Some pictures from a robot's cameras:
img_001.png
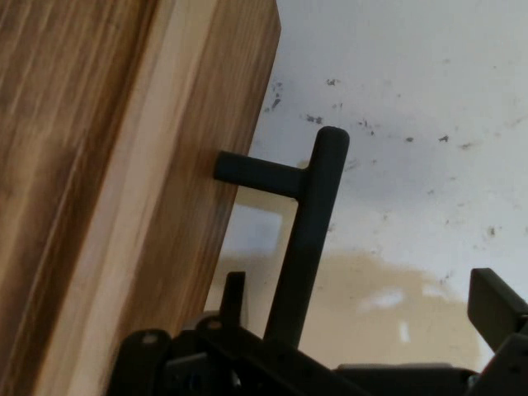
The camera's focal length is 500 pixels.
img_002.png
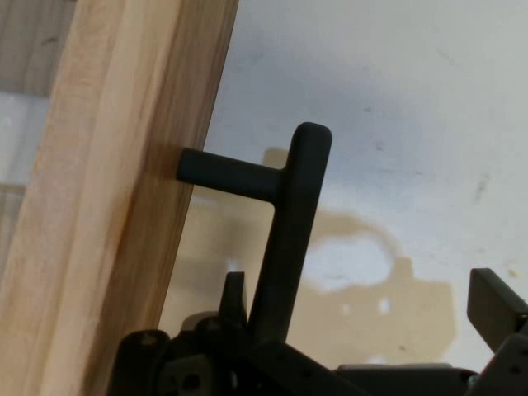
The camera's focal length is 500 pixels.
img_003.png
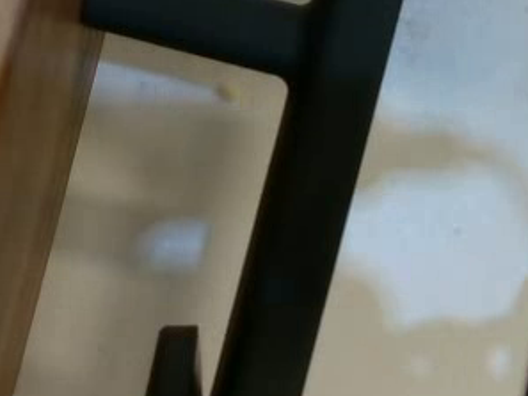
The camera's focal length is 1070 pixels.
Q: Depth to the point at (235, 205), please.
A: 25.8 centimeters
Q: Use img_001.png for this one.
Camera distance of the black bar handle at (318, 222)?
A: 20.6 centimeters
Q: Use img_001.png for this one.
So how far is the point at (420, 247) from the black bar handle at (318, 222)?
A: 8.8 centimeters
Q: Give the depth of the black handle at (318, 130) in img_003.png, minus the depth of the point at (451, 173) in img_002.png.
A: -8.3 centimeters
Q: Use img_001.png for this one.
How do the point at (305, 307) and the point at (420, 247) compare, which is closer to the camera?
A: the point at (305, 307)
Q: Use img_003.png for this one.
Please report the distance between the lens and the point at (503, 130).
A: 26.2 centimeters
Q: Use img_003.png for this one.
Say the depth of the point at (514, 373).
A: 26.5 centimeters
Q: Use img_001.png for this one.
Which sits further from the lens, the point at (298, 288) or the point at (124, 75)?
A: the point at (298, 288)
